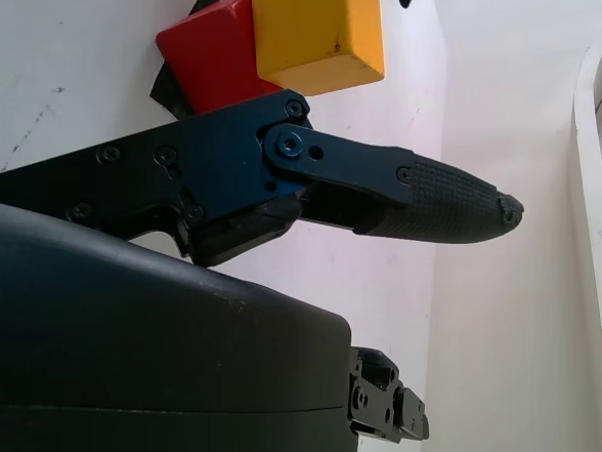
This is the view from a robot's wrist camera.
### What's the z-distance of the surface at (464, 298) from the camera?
~0.677 m

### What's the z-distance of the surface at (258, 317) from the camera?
~0.073 m

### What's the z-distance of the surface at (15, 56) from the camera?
~0.142 m

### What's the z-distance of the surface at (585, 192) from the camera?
~0.538 m

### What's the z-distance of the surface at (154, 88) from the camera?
~0.190 m

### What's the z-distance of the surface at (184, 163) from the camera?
~0.082 m

